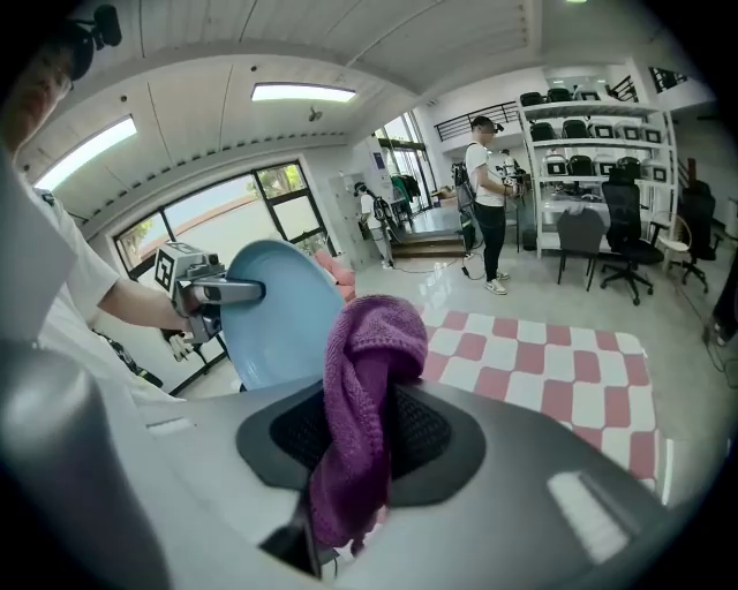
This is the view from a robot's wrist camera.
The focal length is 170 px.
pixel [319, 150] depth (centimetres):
297
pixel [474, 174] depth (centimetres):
114
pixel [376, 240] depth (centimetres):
314
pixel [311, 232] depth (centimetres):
345
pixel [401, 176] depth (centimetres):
418
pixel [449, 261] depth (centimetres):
253
